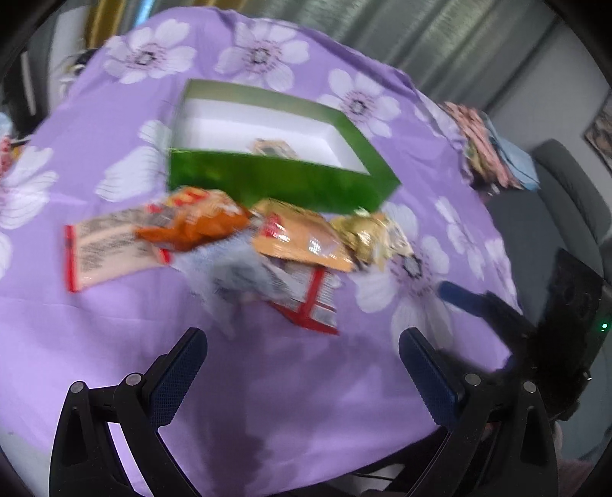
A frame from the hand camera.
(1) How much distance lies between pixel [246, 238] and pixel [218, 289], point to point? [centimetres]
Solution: 4.2 centimetres
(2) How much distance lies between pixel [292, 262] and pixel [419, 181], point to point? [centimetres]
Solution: 46.7 centimetres
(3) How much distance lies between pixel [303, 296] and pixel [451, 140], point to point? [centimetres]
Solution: 76.0 centimetres
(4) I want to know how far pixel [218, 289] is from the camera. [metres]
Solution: 0.141 metres
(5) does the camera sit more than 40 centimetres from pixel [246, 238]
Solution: No
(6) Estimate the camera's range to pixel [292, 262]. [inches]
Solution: 7.7 inches
